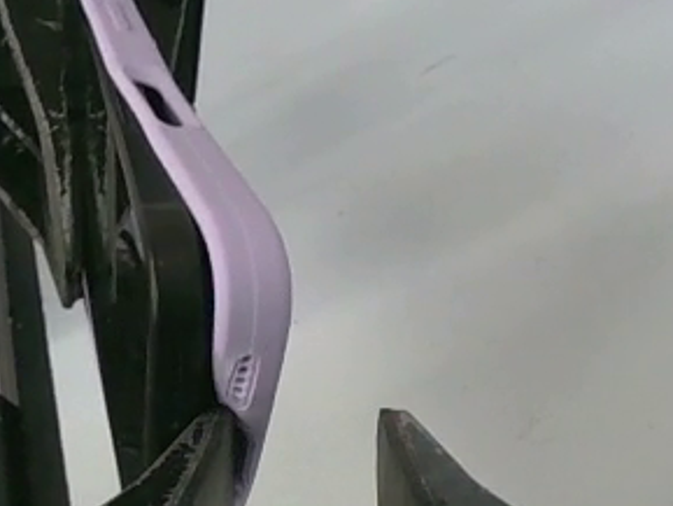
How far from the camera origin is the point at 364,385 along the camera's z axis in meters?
0.489

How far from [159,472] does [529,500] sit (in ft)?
1.103

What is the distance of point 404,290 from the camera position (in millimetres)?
515

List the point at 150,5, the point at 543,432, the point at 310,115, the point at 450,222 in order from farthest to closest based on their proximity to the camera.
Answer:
the point at 310,115, the point at 450,222, the point at 543,432, the point at 150,5

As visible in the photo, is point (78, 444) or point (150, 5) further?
point (78, 444)

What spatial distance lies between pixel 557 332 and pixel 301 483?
0.153m

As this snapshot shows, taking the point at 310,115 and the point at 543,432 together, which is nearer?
the point at 543,432

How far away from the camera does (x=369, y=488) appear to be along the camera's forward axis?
1.479 feet

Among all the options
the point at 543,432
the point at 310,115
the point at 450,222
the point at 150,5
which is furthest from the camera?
the point at 310,115

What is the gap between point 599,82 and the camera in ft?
1.800

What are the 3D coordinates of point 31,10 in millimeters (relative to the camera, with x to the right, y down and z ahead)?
(-75, -59, 227)

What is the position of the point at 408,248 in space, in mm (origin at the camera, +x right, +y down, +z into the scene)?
(42, -2, 533)

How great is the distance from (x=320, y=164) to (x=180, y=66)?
1.082 feet

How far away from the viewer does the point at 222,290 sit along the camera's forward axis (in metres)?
0.137

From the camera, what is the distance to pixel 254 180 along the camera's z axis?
620 mm

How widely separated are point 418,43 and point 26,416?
36.2cm

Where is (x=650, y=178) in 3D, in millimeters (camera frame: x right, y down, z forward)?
(168, -39, 494)

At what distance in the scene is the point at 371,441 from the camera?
46.6 cm

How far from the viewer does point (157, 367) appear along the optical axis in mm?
142

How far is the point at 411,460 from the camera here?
0.116 m

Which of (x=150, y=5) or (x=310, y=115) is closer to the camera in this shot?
(x=150, y=5)

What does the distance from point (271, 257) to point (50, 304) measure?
53.0 cm

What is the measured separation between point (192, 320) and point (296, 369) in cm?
37.8
